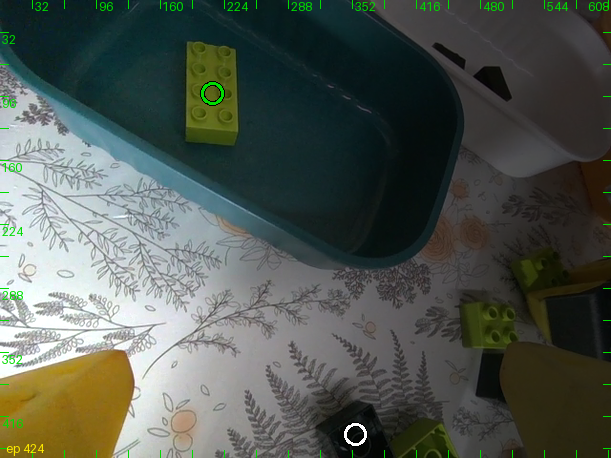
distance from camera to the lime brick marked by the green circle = 9.2 in
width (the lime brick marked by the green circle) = 1.2 in
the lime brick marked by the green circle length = 2.6 in
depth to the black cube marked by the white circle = 8.0 in
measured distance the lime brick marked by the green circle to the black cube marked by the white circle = 8.6 in
